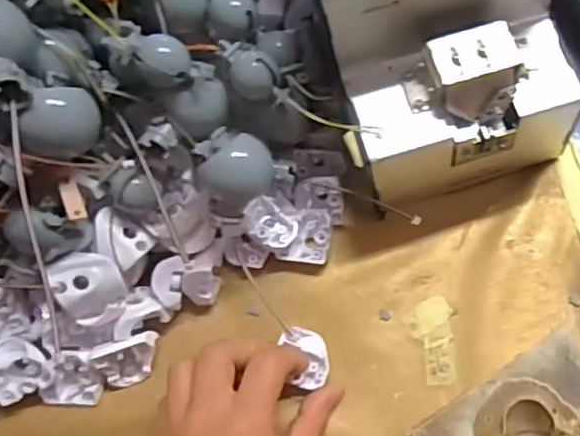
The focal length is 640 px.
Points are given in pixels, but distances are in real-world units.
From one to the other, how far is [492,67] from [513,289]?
13.5 cm

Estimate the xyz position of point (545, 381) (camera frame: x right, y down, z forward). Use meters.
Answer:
(0.138, 0.089, 0.322)

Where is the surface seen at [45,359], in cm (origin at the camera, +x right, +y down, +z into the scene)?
(-12.6, 7.8, 39.8)

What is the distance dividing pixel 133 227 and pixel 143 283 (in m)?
0.036

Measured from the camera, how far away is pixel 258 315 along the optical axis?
15.62 inches

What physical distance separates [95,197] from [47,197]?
0.074 feet

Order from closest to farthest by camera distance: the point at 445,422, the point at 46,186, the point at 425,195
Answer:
the point at 445,422
the point at 46,186
the point at 425,195

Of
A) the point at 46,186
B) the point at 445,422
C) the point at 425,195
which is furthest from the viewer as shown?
the point at 425,195

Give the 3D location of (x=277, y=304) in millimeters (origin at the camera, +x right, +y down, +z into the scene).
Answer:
(-3, 52, 397)

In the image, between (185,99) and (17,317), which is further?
(17,317)

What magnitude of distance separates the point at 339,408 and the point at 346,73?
187 mm

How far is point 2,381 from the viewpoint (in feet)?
1.311

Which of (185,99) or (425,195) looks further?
(425,195)

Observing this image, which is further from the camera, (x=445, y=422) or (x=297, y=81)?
(x=297, y=81)

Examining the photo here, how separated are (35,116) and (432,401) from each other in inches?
9.60

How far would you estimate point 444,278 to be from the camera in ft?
1.244

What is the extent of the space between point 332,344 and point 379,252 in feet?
0.204

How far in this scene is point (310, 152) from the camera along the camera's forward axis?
15.99 inches

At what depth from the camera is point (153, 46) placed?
34.0 cm

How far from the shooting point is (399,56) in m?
0.346

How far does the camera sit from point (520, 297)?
0.362 metres

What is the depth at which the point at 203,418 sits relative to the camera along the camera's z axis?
0.332 metres

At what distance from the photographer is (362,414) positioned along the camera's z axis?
0.365m
